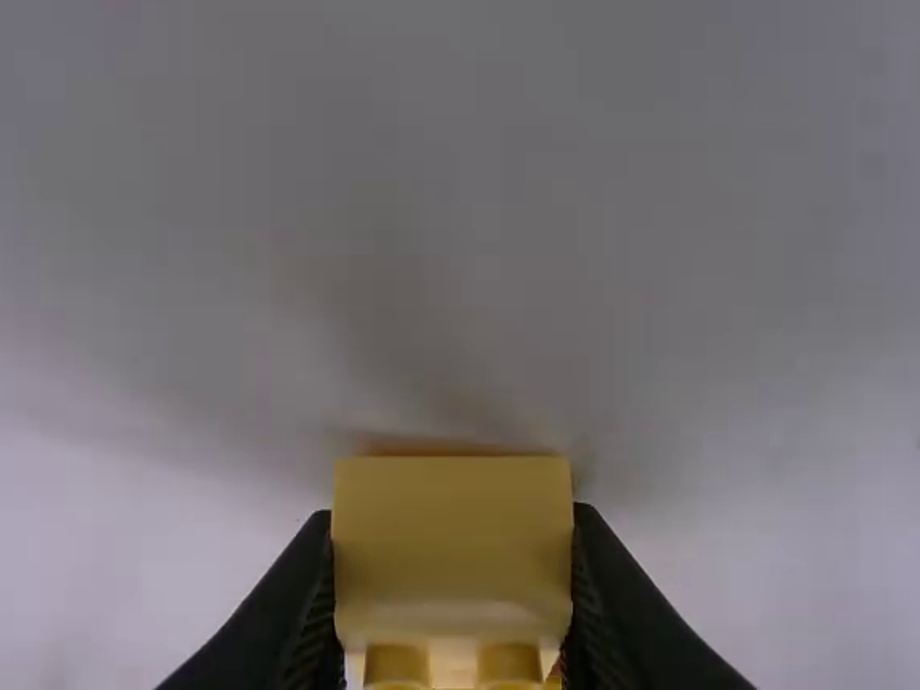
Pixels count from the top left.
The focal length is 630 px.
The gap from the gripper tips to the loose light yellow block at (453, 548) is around 1.4 centimetres.
